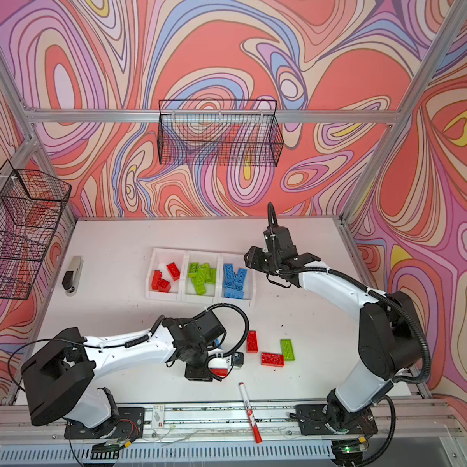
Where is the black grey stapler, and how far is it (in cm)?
(70, 281), 99.0 cm
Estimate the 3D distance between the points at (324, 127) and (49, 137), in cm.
95.9
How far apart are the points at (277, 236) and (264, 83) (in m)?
0.505
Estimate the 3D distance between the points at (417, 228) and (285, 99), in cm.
57.5
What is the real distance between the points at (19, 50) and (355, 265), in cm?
131.3
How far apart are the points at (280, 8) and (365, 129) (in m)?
0.487
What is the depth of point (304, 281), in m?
0.644
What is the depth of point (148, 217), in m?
1.273
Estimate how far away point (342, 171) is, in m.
1.116
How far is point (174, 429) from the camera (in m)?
0.740
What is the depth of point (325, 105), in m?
0.934
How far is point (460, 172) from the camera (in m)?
0.732
